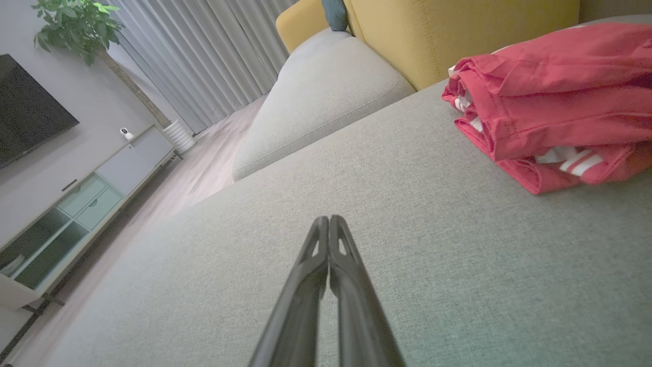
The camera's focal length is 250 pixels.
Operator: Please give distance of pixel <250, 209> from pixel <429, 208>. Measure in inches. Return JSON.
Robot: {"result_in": 10.2}
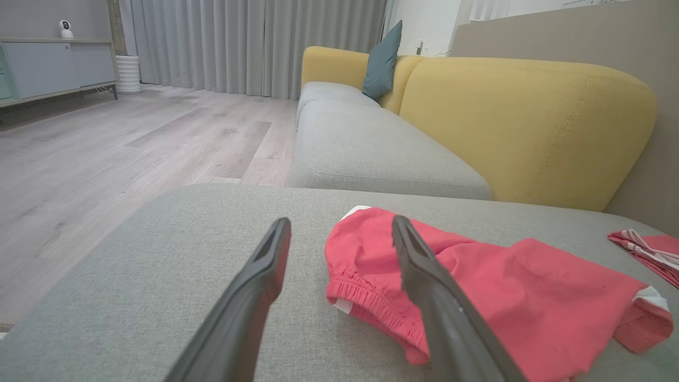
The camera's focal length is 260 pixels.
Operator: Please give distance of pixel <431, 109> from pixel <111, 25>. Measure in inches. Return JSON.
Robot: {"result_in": 130.0}
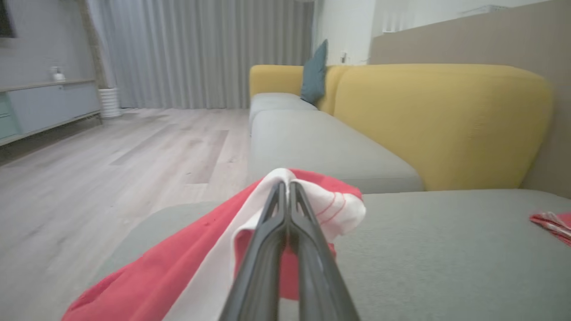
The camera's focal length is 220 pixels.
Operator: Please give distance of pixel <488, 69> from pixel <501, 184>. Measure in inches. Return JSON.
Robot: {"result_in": 14.4}
